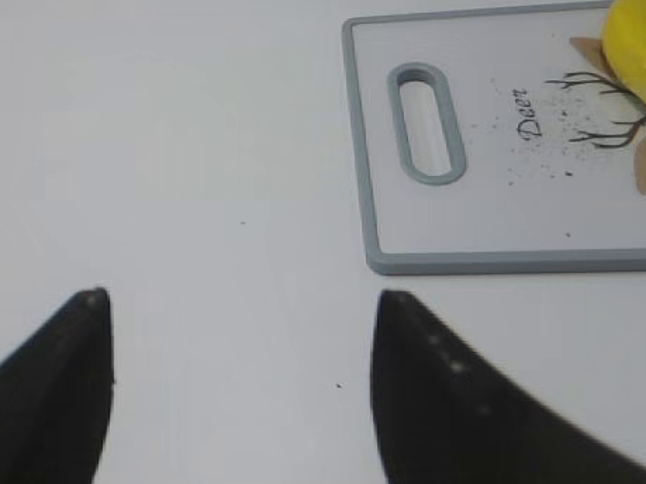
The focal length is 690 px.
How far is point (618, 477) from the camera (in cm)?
6.8
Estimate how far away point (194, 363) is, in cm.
37.1
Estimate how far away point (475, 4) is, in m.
0.538
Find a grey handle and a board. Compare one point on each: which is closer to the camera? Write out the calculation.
Grey handle: at (414, 72), depth ≈ 49.4 cm
Board: at (527, 193), depth ≈ 41.3 cm
Depths: 41.3 < 49.4
Answer: board
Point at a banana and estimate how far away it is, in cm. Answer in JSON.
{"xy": [639, 51], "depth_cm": 42.7}
